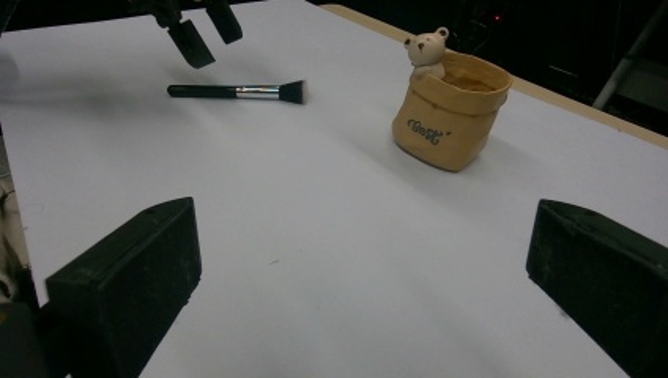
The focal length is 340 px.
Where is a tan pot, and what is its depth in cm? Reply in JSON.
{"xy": [441, 125], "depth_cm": 27.3}
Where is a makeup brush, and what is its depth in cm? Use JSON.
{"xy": [289, 92], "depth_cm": 36.6}
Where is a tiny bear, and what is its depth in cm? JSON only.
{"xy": [426, 46], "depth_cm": 25.4}
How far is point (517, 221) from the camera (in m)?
0.261
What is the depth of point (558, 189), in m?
0.291
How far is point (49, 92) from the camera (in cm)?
36.0
